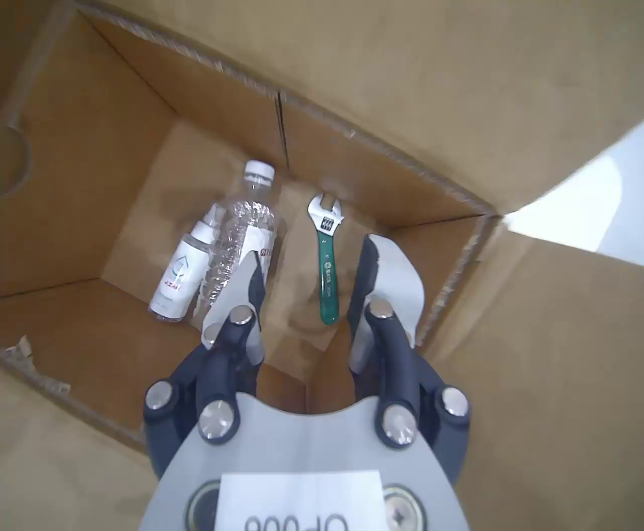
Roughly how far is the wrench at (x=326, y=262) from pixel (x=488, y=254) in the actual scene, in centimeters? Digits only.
17.1
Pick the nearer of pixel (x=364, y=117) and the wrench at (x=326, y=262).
pixel (x=364, y=117)
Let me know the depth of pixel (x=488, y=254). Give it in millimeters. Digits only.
137
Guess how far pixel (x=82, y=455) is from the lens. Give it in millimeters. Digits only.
131
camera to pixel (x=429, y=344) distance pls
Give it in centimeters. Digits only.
14.5
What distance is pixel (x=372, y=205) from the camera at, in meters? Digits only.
0.243
